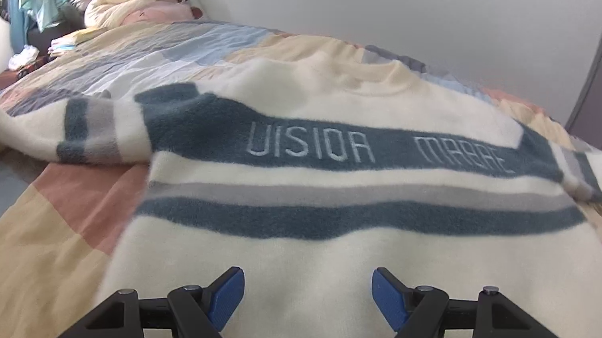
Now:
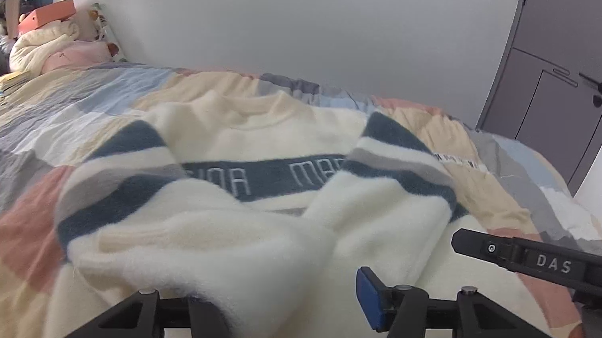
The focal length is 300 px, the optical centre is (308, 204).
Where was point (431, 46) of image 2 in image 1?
[524, 44]
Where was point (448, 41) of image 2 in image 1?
[541, 41]
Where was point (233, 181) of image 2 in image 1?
[354, 145]
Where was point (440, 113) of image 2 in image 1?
[542, 113]
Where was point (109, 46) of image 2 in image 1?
[193, 9]
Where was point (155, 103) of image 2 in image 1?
[252, 58]
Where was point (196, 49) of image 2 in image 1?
[285, 20]
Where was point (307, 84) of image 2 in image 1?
[413, 61]
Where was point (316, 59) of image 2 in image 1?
[410, 43]
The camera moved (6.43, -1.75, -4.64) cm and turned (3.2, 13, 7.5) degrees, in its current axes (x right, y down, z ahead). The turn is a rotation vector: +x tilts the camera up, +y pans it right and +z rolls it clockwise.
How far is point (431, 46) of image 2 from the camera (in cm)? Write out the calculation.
Same point in image 1: (524, 44)
Lens distortion: too large to triangulate
Estimated depth ≈ 144.5 cm
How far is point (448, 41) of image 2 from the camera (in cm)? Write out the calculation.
Same point in image 1: (541, 41)
Lens distortion: too large to triangulate
Estimated depth ≈ 141.1 cm
